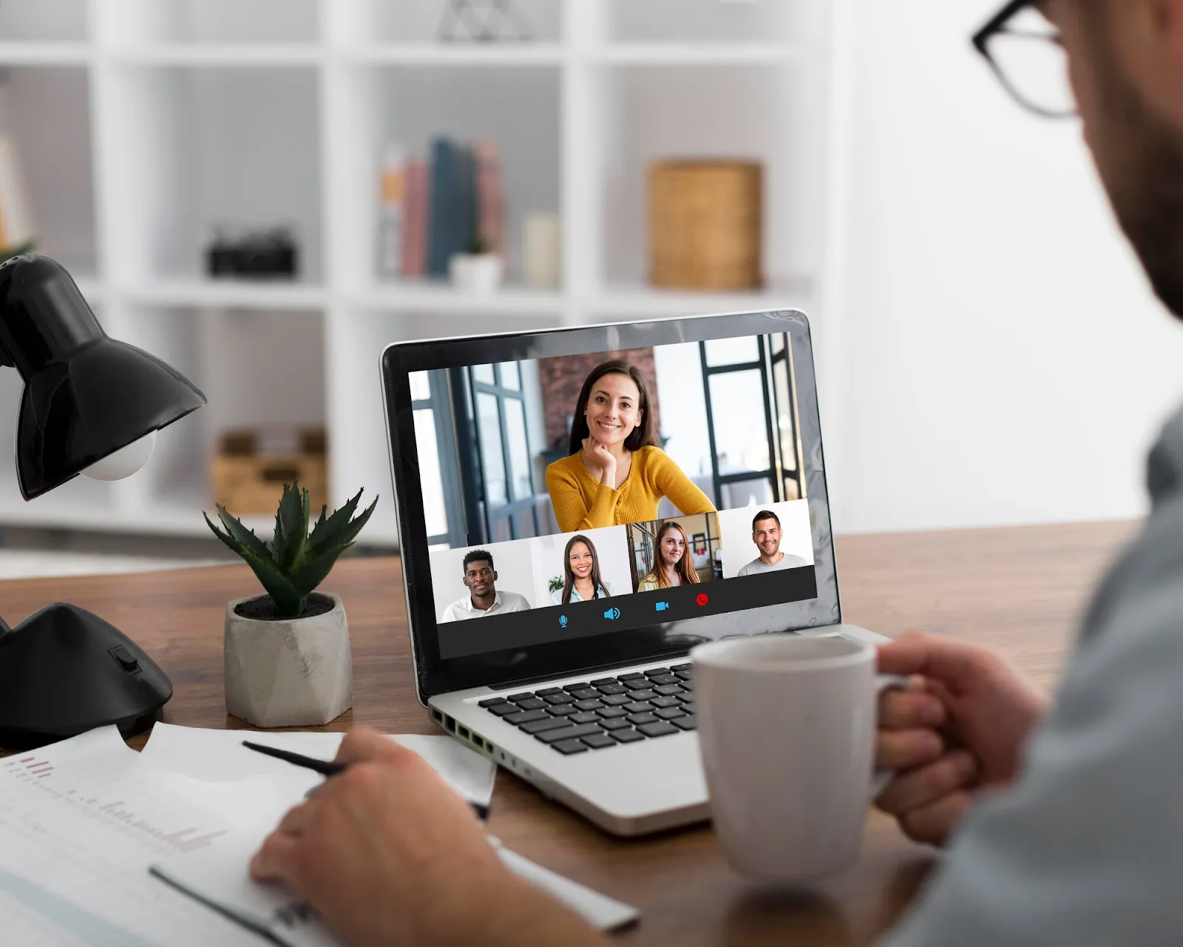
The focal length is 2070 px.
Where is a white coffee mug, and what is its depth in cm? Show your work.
Location: (790, 749)
Opposite edges: (786, 635), (792, 879)
Span in pixels = √((792 − 786)² + (879 − 635)²) = 244 px
Physical span ≈ 12.0 cm
Depth = focal length × physical span ÷ span in pixels = 2070 × 12.0 ÷ 244 = 101.8 cm
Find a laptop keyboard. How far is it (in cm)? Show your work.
Location: (602, 709)
Opposite edges: (489, 712), (692, 700)
Span in pixels = √((692 − 489)² + (712 − 700)²) = 203 px
Physical span ≈ 12.2 cm
Depth = focal length × physical span ÷ span in pixels = 2070 × 12.2 ÷ 203 = 124.4 cm
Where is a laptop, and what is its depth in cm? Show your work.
Location: (605, 538)
Opposite edges: (541, 790), (662, 321)
Span in pixels = √((662 − 541)² + (790 − 321)²) = 484 px
Physical span ≈ 30.6 cm
Depth = focal length × physical span ÷ span in pixels = 2070 × 30.6 ÷ 484 = 130.9 cm
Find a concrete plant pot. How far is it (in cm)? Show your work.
Location: (287, 666)
Opposite edges: (226, 666), (353, 666)
Span in pixels = 353 − 226 = 127 px
Physical span ≈ 7.7 cm
Depth = focal length × physical span ÷ span in pixels = 2070 × 7.7 ÷ 127 = 125.5 cm
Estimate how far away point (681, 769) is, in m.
1.151
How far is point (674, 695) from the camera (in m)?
1.257
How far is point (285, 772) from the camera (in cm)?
118.1
